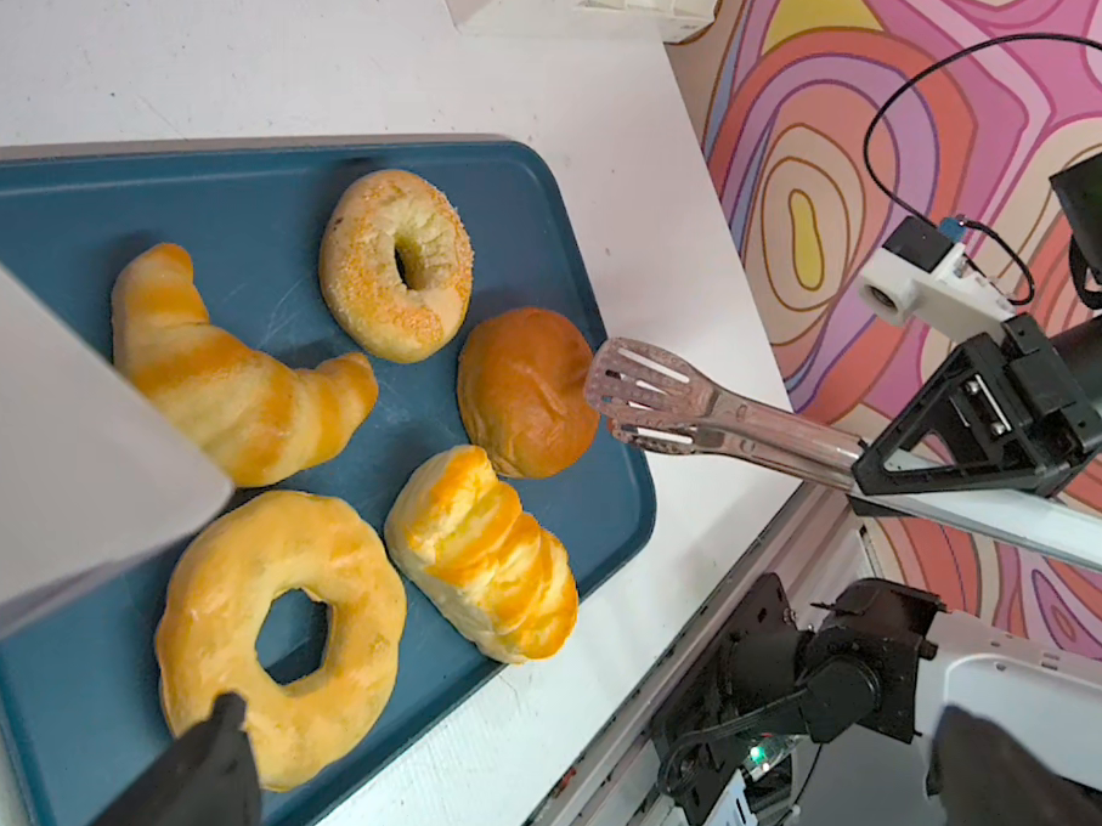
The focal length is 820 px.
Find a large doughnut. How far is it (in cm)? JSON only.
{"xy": [294, 542], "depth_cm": 33.2}
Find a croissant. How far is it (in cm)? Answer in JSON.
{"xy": [270, 420], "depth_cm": 32.6}
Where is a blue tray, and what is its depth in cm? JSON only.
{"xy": [75, 213], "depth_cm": 32.8}
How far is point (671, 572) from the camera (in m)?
0.567
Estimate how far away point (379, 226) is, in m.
0.410
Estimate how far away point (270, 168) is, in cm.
40.3
